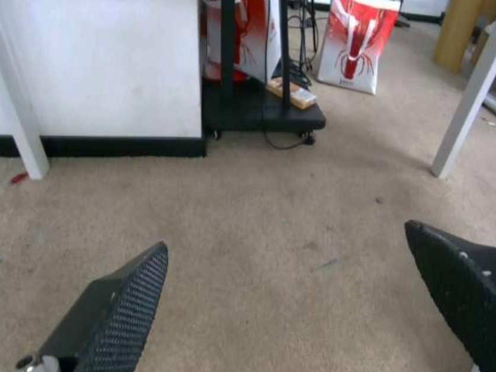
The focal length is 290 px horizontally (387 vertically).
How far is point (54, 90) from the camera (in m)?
0.725
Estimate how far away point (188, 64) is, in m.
0.752
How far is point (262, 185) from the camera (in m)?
0.828
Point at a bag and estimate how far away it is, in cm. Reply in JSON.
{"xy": [359, 24], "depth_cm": 125.3}
